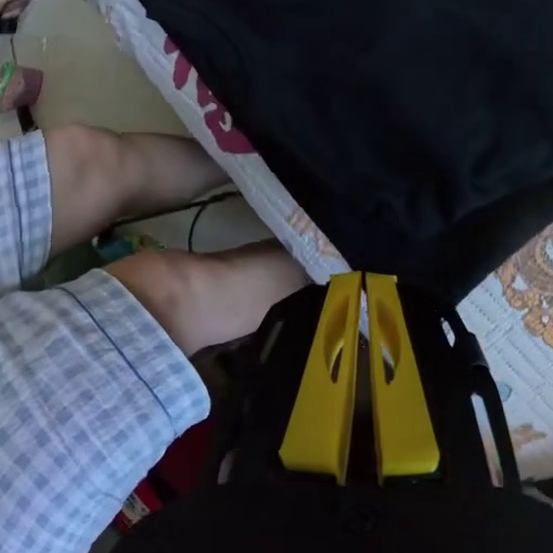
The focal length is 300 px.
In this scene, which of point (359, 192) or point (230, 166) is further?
point (230, 166)

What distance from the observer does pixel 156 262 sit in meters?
0.323

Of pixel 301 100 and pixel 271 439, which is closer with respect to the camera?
pixel 271 439

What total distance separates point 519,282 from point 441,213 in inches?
3.04

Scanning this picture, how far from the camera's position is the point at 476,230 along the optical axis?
16.1cm

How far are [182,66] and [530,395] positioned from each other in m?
0.428

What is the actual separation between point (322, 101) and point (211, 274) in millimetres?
219

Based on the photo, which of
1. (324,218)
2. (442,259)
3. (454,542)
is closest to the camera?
(454,542)

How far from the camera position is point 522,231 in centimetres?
14.5

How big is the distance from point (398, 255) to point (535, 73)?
0.502ft

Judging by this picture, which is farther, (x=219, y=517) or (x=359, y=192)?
(x=359, y=192)

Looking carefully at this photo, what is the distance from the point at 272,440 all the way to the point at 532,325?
0.689ft

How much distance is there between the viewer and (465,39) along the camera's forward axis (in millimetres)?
131

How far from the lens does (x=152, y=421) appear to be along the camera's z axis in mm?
238

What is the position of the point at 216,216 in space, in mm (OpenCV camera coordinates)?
(-182, -175, 905)

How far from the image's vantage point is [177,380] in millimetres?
260

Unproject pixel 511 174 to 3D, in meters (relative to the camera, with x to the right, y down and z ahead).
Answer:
(0.139, -0.066, 0.142)

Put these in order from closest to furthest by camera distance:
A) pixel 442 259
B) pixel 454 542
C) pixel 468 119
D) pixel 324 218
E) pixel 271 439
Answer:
pixel 454 542
pixel 271 439
pixel 468 119
pixel 442 259
pixel 324 218

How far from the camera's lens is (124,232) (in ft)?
3.372

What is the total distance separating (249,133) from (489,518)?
26.1 cm

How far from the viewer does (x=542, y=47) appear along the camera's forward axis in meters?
0.107

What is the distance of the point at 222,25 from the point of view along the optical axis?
8.39 inches

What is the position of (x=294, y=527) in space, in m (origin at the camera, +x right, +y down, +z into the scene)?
(0.000, 0.043, 0.043)
